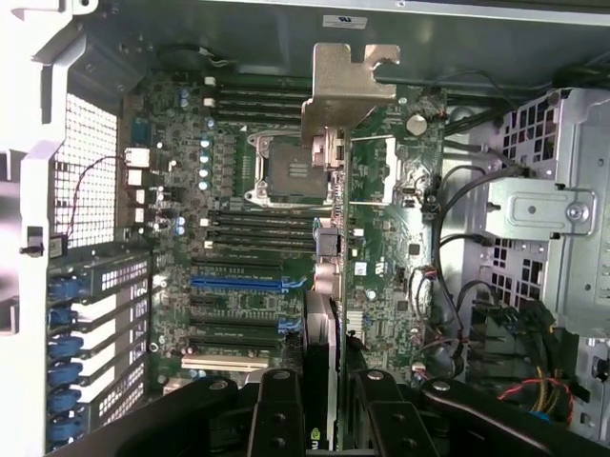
Weighing the point at (36, 383) against the point at (335, 410) for camera distance, the nearer is the point at (335, 410).
The camera's distance to the point at (355, 360) comes out to 12.7 cm.
The actual distance between the point at (309, 92) and the silver metal end bracket at (347, 88) is close to 27.7 cm.
The picture puts the point at (540, 299) at a depth of 30.5 cm.
Between the point at (309, 92) and the silver metal end bracket at (347, 88), the one that lies farther from the camera is the point at (309, 92).
Looking through the camera, the point at (516, 194) is about 29.4 cm away.
The estimated depth of the point at (410, 72) from the camera is 34.2 cm.
